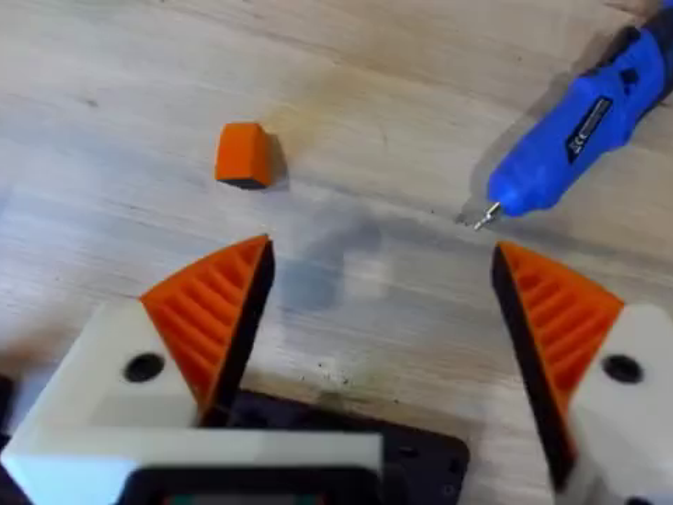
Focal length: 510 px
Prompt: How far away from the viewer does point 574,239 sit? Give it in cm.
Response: Its depth is about 36.7 cm.

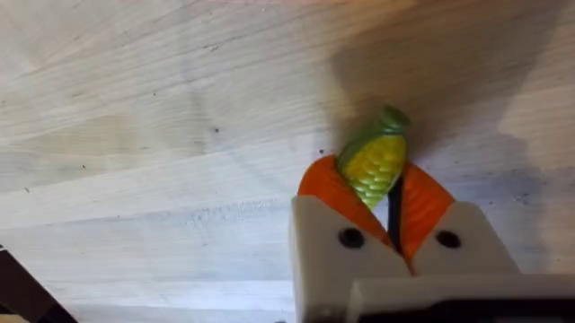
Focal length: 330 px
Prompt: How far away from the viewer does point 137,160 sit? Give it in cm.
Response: Its depth is about 25.3 cm.

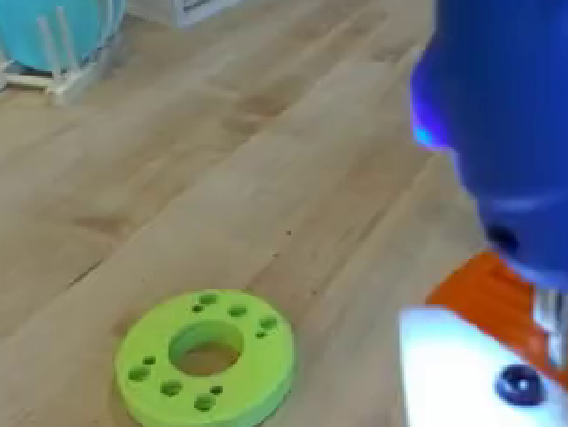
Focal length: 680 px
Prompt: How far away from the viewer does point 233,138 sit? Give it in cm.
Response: Its depth is about 54.8 cm.

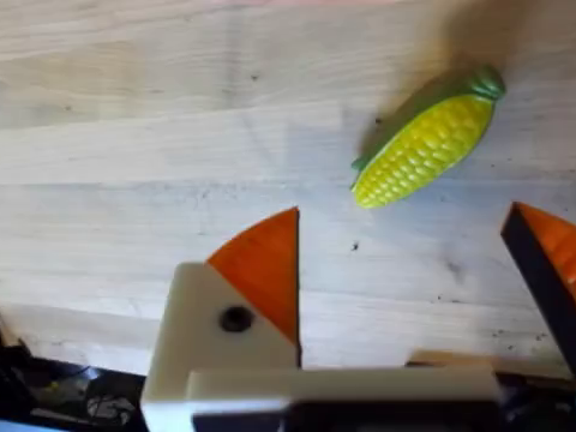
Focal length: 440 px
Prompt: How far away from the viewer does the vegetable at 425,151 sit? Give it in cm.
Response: Its depth is about 19.6 cm.

